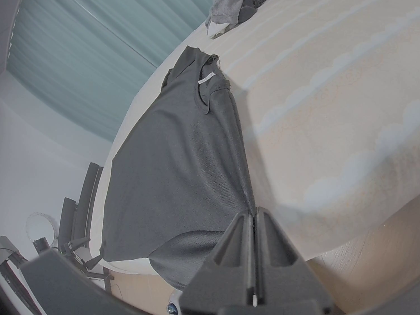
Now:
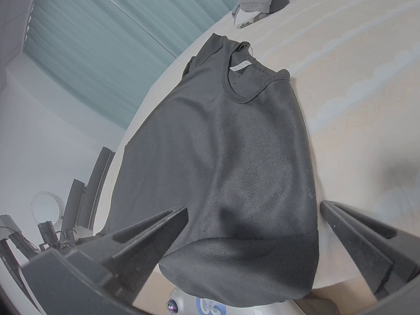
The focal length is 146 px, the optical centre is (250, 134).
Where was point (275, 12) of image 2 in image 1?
[243, 22]
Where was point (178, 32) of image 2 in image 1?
[158, 42]
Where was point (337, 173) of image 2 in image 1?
[273, 168]
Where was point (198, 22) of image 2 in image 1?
[177, 31]
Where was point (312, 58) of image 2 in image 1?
[264, 70]
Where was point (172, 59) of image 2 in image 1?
[153, 70]
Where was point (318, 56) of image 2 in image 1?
[269, 67]
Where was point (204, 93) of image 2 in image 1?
[178, 106]
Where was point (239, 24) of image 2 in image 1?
[211, 35]
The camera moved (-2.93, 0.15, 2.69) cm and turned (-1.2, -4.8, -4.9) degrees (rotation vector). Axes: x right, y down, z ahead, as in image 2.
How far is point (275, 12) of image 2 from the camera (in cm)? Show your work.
In image 1: (243, 22)
Lens distortion: too large to triangulate
Depth by eye ≈ 30.8 cm
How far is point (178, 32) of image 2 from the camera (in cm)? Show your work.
In image 1: (158, 42)
Lens distortion: too large to triangulate
Depth by eye ≈ 128.1 cm
